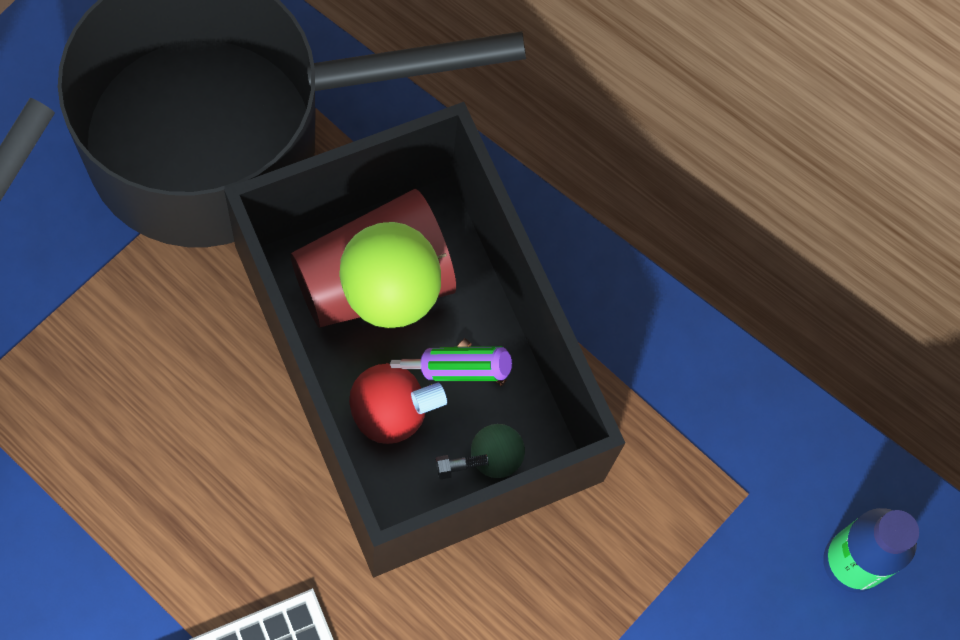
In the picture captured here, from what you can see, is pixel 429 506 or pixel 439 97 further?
pixel 439 97

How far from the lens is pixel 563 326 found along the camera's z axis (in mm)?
1256

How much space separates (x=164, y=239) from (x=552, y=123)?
1.501ft

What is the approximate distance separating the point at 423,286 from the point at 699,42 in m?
0.326

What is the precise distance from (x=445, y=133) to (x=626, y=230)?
1.489 ft

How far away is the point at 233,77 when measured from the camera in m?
1.435

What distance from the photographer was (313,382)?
4.032 ft

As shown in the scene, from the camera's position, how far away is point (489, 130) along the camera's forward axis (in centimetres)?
177.7

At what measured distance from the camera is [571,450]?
1.346m

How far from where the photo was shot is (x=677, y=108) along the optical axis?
1472 millimetres

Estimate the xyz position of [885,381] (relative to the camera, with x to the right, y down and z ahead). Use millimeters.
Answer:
(393, 60, 1618)

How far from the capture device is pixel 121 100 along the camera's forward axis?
1.421m

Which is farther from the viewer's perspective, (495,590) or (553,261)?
(553,261)

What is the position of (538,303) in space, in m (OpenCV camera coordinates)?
(0.045, -0.013, 1.287)

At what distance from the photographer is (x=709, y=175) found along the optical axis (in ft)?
5.017

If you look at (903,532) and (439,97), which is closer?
(903,532)

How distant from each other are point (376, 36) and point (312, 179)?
515 mm
